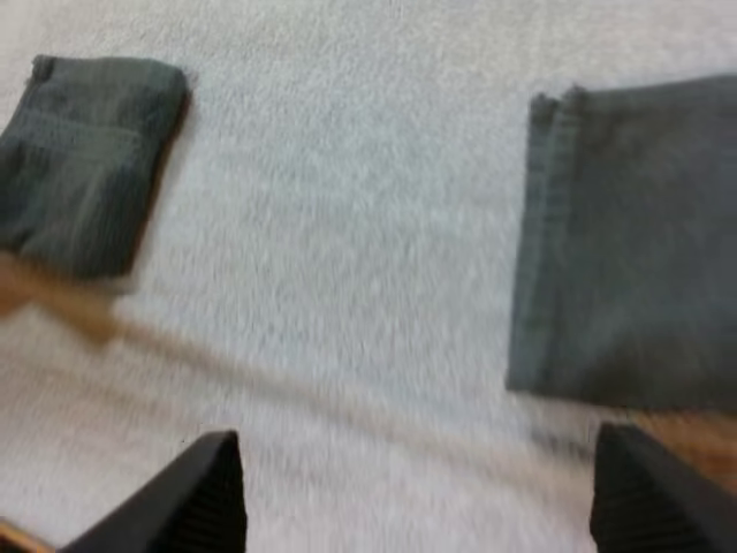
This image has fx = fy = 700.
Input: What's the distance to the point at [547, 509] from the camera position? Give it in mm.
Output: ~306 mm
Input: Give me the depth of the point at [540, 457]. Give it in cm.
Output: ~31.1 cm
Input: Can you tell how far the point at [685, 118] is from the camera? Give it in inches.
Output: ~12.1 in
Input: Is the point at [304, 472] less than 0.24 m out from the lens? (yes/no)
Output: No
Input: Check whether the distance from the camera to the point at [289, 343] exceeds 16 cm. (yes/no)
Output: Yes
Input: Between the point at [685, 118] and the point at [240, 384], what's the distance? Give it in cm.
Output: ~26.0 cm
